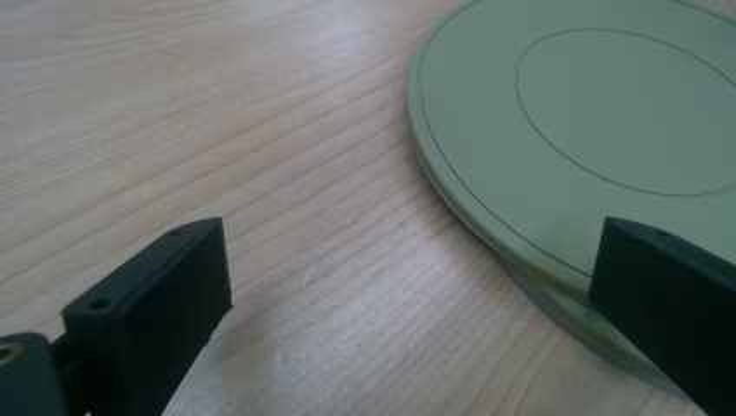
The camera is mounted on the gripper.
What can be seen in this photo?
Green discs, a wood-grain surface and black gripper jaws
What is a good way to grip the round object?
Grip it by the rim and keep it level
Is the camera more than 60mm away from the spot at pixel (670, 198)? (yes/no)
yes
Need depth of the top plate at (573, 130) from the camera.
129mm
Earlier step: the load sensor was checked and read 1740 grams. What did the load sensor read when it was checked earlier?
1740 grams
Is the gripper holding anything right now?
No, its jaws are open and nothing is held between them.
